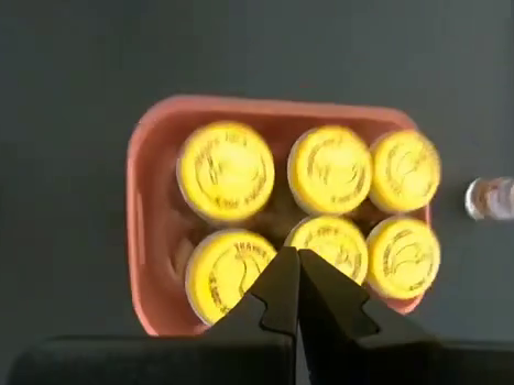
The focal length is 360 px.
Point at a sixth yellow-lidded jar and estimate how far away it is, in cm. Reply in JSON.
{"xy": [328, 168], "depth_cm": 19.8}
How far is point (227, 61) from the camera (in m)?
0.295
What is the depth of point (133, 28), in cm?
27.1
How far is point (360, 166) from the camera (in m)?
0.204
